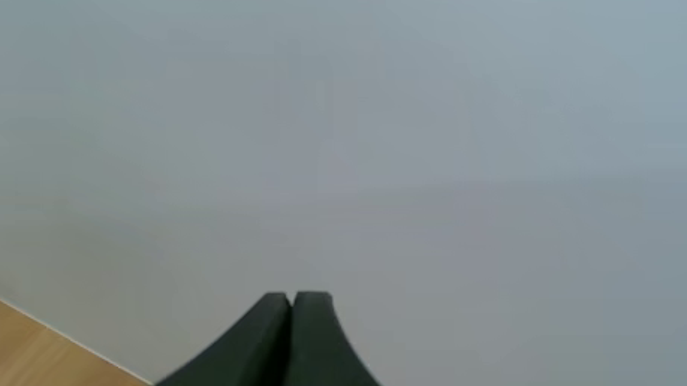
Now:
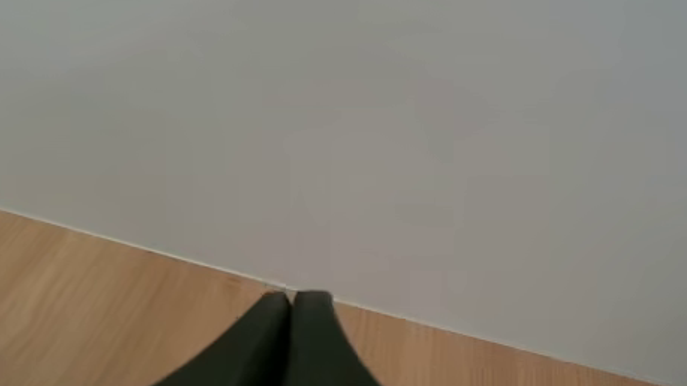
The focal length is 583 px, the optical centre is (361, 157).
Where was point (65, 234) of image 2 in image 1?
[39, 329]
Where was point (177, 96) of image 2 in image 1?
[164, 263]
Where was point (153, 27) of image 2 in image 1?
[161, 216]
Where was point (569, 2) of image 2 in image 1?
[460, 293]
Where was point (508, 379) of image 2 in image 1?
out of view
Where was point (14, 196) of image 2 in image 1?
[6, 288]
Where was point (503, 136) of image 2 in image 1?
[400, 362]
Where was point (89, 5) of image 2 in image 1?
[117, 187]
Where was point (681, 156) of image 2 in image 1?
out of view
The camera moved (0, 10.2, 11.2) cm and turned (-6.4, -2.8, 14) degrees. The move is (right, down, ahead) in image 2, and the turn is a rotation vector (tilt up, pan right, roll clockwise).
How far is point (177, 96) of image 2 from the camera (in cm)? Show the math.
Same point in image 1: (164, 263)
Lens distortion: small
Without the rotation = (164, 263) rotated by (6.4, 2.8, -14) degrees = (221, 236)
Parallax in y = 236 - 96 = 140 px
Pixels from centre = 236 - 157 = 79 px
Depth = (focal length * move down - pixels from centre * move ahead) / parallax = (583 * 10.2 - 79 * 11.2) / 140 = (5946.6 - 884.8) / 140 = 5061.8 / 140 = 36.2 cm
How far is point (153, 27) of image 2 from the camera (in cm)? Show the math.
Same point in image 1: (161, 216)
Lens distortion: small
Without the rotation = (161, 216) rotated by (6.4, 2.8, -14) degrees = (206, 193)
Parallax in y = 193 - 27 = 166 px
Pixels from centre = 193 - 157 = 36 px
Depth = (focal length * move down - pixels from centre * move ahead) / parallax = (583 * 10.2 - 36 * 11.2) / 166 = (5946.6 - 403.2) / 166 = 5543.4 / 166 = 33.4 cm
